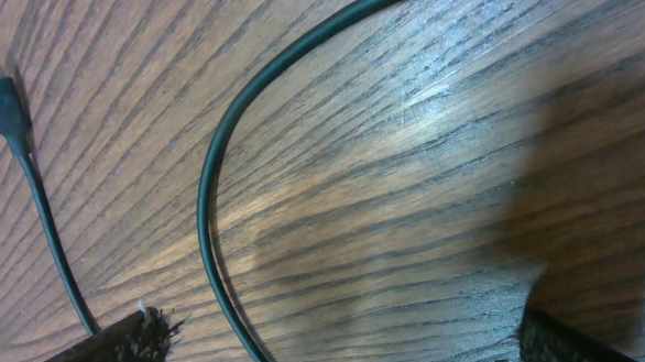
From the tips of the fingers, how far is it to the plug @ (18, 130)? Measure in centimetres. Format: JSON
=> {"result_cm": 17.3}
